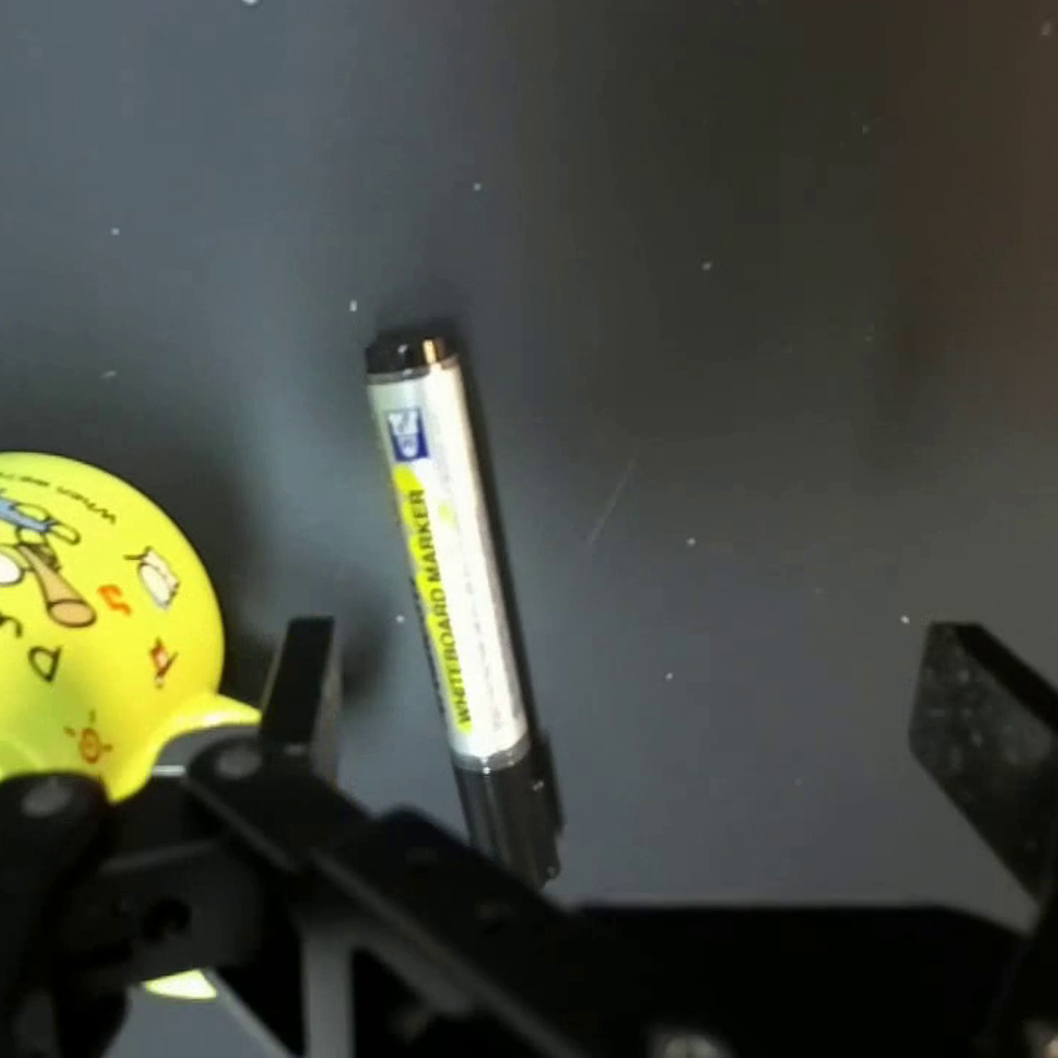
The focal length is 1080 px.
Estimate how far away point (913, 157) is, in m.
0.20
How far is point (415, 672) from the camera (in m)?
0.24
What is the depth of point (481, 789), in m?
0.24
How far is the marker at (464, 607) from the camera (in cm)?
22.7
